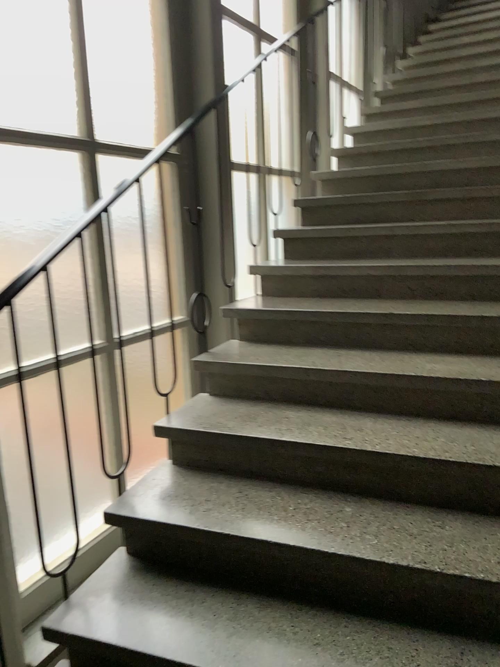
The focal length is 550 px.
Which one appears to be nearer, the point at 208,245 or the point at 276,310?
the point at 276,310

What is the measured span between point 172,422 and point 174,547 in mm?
484

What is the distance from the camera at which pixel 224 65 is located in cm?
301

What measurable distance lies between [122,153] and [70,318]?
2.66 feet

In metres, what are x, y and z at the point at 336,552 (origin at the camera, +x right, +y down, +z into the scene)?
(0.23, 0.59, 1.45)

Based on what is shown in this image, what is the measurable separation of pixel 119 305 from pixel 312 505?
1.18m

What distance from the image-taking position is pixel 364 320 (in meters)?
2.27

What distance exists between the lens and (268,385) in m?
2.13

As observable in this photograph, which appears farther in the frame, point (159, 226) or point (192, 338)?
point (192, 338)

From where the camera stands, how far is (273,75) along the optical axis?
12.0 feet

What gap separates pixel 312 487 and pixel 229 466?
30cm

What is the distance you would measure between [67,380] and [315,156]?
224cm

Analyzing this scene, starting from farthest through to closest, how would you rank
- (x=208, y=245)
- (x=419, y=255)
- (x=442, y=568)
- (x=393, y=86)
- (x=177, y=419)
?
(x=393, y=86) > (x=208, y=245) > (x=419, y=255) > (x=177, y=419) > (x=442, y=568)

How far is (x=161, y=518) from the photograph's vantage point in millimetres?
1643

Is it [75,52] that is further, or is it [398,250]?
[398,250]

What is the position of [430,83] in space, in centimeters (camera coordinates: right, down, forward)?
(145, -194, 445)

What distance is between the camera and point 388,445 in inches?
67.0

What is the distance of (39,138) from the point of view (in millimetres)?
2047

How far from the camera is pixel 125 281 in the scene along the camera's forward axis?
92.3 inches

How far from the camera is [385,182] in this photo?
3.21m

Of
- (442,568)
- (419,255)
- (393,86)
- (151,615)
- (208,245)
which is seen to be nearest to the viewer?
(442,568)

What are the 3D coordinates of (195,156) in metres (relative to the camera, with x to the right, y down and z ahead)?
(-0.28, -0.88, 2.87)

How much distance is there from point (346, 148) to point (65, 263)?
2310 mm
